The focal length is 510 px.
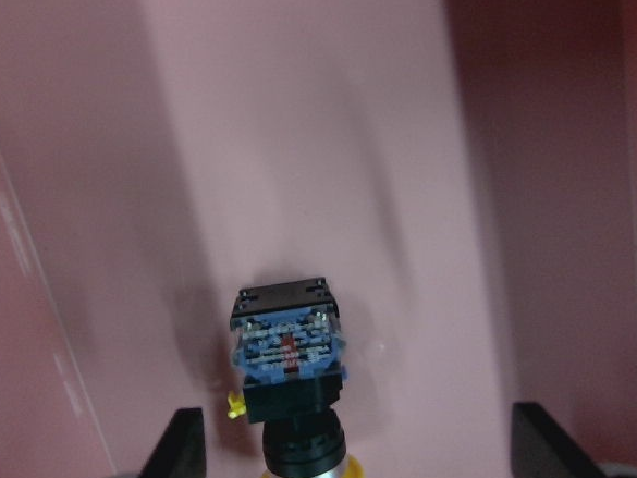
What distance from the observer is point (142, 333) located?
18.3cm

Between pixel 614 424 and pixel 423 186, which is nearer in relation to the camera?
pixel 423 186

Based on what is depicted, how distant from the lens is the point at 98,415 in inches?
7.40

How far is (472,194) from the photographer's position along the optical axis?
0.597ft

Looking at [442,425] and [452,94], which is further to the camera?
[442,425]

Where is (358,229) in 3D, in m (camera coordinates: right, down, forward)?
(0.014, -0.004, 0.181)

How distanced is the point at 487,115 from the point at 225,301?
11.3 cm

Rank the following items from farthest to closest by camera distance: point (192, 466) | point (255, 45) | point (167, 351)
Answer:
point (167, 351) > point (255, 45) > point (192, 466)

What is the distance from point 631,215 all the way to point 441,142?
7.8cm

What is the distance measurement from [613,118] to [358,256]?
103mm

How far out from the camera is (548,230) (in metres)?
0.19

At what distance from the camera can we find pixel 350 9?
16.5cm

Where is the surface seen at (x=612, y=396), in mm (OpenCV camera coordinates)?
(119, 64, 204)

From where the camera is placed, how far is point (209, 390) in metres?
0.19

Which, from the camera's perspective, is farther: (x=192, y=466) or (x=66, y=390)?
(x=66, y=390)

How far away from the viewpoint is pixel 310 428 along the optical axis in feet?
0.49

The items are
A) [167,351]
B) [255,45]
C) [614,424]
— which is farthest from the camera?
[614,424]

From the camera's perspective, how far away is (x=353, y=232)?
7.14 inches

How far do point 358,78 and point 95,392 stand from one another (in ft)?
0.48

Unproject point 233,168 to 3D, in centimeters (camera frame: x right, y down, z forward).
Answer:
(-2.9, -2.4, 17.3)

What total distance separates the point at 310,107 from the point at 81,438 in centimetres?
14.9

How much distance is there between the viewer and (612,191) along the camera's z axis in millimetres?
185

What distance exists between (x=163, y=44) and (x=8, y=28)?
48 millimetres
